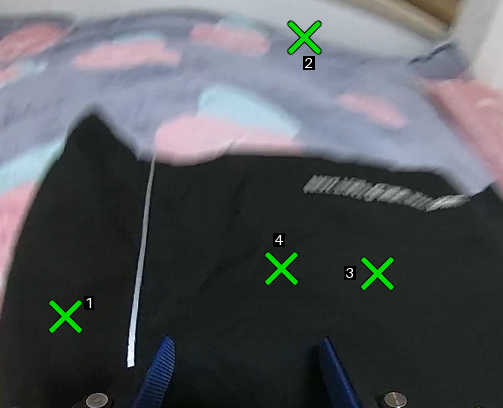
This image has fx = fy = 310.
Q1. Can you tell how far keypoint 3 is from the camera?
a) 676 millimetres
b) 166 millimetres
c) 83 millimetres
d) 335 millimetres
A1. b)

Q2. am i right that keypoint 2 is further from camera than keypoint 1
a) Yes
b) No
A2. a)

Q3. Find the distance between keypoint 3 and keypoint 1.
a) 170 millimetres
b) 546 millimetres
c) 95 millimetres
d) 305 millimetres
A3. a)

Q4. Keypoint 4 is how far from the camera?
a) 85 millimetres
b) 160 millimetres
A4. b)

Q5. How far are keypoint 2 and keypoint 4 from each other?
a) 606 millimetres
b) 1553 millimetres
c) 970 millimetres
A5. c)

